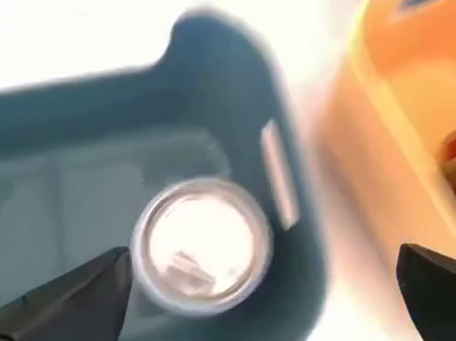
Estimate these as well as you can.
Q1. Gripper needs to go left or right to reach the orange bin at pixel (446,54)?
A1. right

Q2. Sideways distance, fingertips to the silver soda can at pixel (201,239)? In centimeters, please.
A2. left: 2.4

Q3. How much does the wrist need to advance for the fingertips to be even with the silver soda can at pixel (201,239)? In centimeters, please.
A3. 5.1

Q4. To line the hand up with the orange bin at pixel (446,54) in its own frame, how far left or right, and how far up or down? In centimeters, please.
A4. right: 17.4; up: 6.4

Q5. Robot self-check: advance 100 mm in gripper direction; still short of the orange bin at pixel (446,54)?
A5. yes

